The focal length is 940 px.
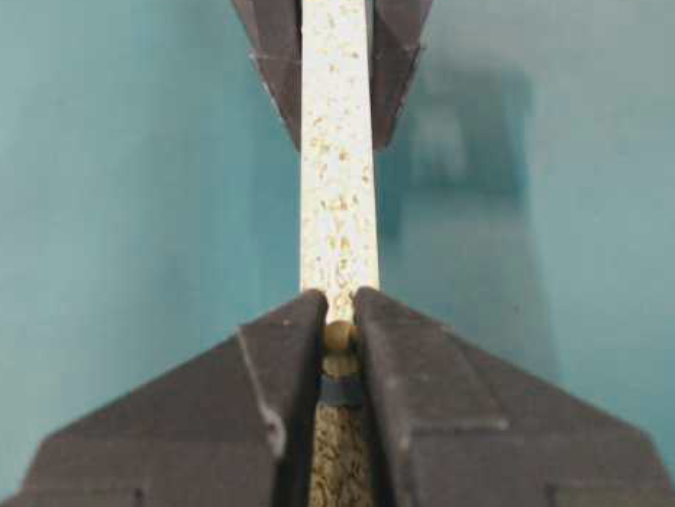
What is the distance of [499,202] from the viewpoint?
21.8cm

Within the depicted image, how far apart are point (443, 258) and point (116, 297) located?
0.074m

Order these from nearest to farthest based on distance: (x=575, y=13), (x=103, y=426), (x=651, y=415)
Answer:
(x=103, y=426) < (x=651, y=415) < (x=575, y=13)

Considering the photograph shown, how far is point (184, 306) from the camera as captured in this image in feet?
0.689

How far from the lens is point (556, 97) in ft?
0.759

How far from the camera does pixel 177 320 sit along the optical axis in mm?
208

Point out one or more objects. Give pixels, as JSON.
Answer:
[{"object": "rod", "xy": [339, 336]}]

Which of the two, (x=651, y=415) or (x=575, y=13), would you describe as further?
(x=575, y=13)

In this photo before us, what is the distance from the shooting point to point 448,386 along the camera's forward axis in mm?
110

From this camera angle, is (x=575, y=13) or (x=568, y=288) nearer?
(x=568, y=288)

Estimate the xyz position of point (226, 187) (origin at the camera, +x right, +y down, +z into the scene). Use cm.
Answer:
(-2.6, -1.6, 22.5)

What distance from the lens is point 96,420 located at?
100 millimetres

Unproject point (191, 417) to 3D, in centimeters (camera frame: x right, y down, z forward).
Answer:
(-1.6, 1.8, 10.2)

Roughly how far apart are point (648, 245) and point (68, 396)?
5.16 inches

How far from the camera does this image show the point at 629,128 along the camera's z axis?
8.87 inches

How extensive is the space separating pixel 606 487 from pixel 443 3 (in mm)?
187

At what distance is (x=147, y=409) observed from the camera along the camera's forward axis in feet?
0.342
